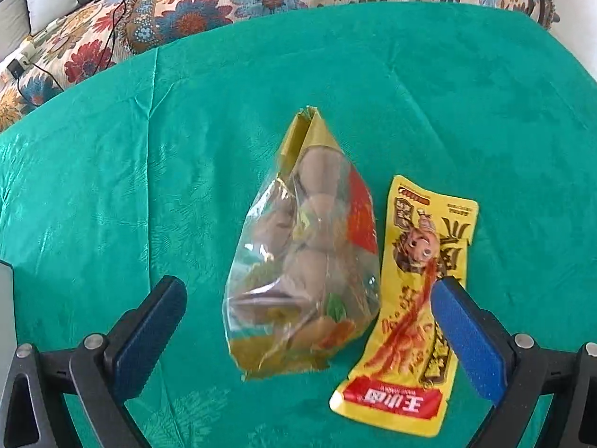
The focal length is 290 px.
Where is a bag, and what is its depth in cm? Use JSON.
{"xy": [303, 271], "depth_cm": 10.5}
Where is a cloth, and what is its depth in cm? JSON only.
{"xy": [492, 106], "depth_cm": 24.1}
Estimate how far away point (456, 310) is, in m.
0.084
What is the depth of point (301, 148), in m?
0.138
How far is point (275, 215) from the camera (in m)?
0.122
